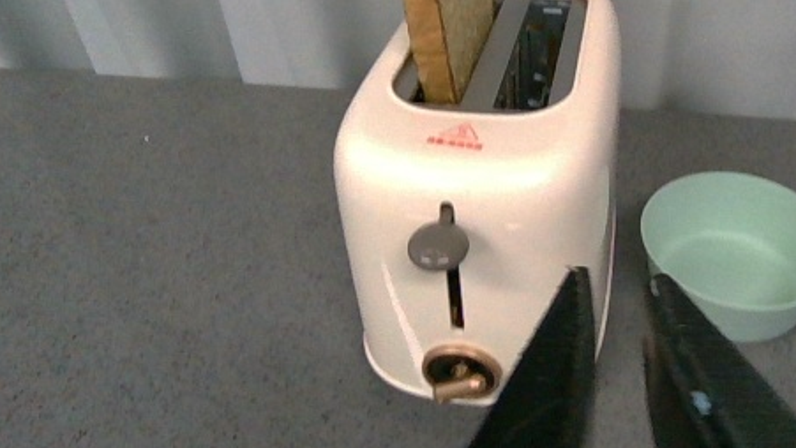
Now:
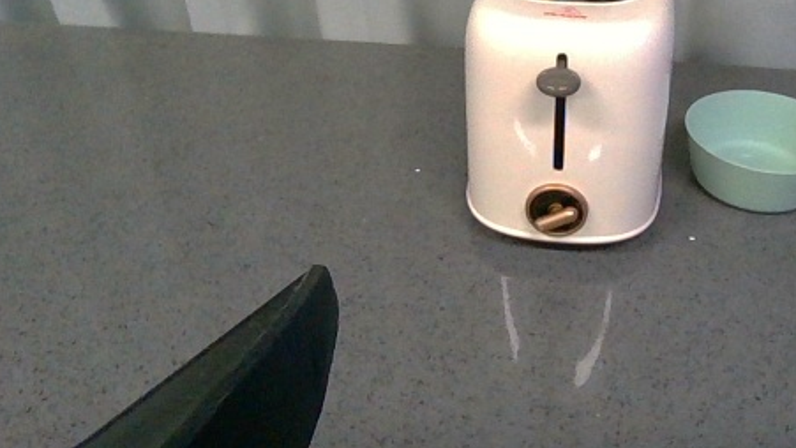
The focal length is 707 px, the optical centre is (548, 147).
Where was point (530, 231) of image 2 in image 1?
[432, 392]
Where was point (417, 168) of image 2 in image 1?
[319, 274]
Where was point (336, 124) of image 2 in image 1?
[234, 206]
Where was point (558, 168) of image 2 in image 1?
[458, 326]
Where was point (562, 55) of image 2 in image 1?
[446, 205]
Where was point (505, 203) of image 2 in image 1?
[401, 358]
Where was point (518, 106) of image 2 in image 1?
[398, 258]
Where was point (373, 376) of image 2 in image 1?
out of view
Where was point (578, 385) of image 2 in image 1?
out of view
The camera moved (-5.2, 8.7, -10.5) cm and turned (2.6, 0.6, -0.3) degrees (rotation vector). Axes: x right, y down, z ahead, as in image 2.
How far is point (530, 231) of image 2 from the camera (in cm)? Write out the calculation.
Same point in image 1: (432, 392)
Lens distortion: small
Without the rotation = (432, 392) rotated by (-2.6, -0.6, 0.3) degrees = (421, 428)
Disparity in y = 428 - 231 = 197 px
Pixels from centre = 428 - 147 = 281 px
Depth = (focal length × move down - pixels from centre × move ahead) / disparity = (707 × 8.7 - 281 × (-10.5)) / 197 = (6150.9 - (-2950.5)) / 197 = 9101.4 / 197 = 46.2 cm
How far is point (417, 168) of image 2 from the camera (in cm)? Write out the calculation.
Same point in image 1: (319, 274)
Lens distortion: small
Without the rotation = (319, 274) rotated by (-2.6, -0.6, 0.3) degrees = (308, 307)
Disparity in y = 307 - 168 = 139 px
Pixels from centre = 307 - 147 = 160 px
Depth = (focal length × move down - pixels from centre × move ahead) / disparity = (707 × 8.7 - 160 × (-10.5)) / 139 = (6150.9 - (-1680)) / 139 = 7830.9 / 139 = 56.3 cm
